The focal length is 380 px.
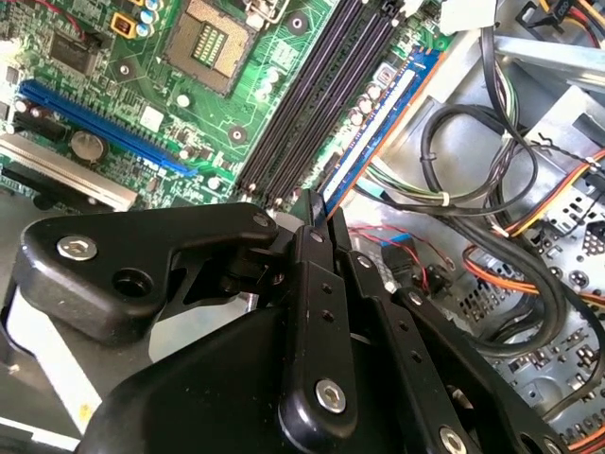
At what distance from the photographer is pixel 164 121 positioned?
9.37 inches

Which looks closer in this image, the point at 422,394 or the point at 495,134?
the point at 422,394

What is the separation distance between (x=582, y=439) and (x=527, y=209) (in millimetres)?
130

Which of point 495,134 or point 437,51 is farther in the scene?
point 495,134

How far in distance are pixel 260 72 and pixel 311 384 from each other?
0.661 ft

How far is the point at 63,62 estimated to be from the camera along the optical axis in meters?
0.220

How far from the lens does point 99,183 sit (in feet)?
0.816

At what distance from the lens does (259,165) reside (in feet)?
0.810

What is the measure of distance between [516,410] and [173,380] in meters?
0.074

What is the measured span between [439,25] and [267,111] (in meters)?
0.111

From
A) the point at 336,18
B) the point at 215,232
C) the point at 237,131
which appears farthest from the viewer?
the point at 237,131

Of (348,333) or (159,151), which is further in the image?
(159,151)

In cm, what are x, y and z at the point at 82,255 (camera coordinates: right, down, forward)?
(-4.0, 0.5, 6.7)

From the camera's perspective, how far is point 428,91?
235 millimetres

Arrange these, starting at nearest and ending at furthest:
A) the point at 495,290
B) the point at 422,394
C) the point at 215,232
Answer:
the point at 422,394 < the point at 215,232 < the point at 495,290

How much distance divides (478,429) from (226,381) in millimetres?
59

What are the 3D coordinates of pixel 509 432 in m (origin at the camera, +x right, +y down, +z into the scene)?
(0.042, 0.042, 0.075)

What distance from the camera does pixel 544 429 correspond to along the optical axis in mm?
81

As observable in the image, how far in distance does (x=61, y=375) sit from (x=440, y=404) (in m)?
0.069

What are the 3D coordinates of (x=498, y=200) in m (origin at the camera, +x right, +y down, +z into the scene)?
(0.125, -0.017, 0.235)

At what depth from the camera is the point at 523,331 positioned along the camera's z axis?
0.231 m

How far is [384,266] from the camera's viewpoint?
0.257m

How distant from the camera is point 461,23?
7.16 inches
